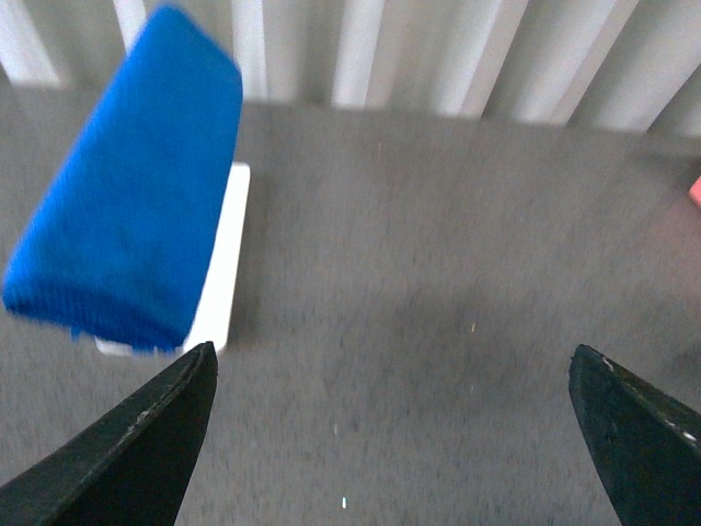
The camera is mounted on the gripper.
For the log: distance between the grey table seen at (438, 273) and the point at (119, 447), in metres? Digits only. 0.410
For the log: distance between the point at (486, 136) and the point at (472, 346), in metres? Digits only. 0.375
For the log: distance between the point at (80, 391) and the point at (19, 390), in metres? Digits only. 0.043
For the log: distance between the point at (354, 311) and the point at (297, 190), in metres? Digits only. 0.176
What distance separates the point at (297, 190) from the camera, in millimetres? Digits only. 506
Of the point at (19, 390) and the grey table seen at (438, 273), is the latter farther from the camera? yes
